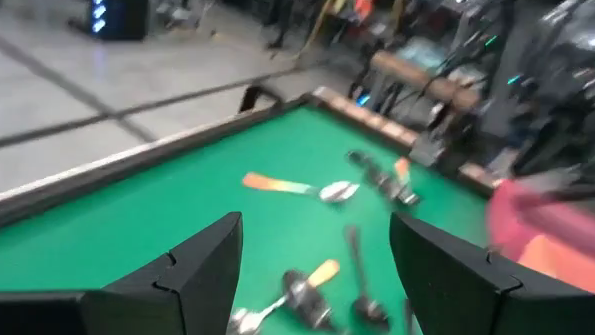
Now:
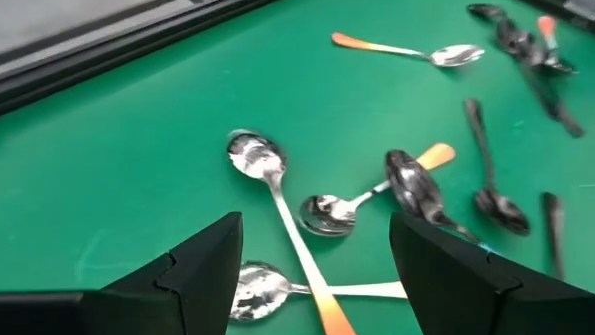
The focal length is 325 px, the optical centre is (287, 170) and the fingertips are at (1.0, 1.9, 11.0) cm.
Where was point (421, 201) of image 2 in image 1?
[310, 311]
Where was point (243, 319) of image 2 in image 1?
out of view
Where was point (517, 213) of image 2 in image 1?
[384, 314]
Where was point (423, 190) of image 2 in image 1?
[312, 302]
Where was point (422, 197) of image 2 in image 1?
[311, 308]
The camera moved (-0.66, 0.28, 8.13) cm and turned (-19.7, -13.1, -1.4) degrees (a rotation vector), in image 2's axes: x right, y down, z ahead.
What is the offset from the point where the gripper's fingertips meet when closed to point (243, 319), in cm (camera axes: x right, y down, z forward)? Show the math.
In image 1: out of view, so can't triangulate
Depth ≈ 17.8 cm
Right of the camera = (x - centre x) · depth / focal length = (243 - 287) · 17.8 / 325 = -2.4 cm
Down from the camera = (y - centre y) · depth / focal length = (319 - 170) · 17.8 / 325 = 8.2 cm
From the fingertips = (right, down, depth) - fingertips = (-2.4, 8.2, 17.8) - (1.0, 1.9, 11.0) = (-3.4, 6.3, 6.8) cm
Between the fingers? no
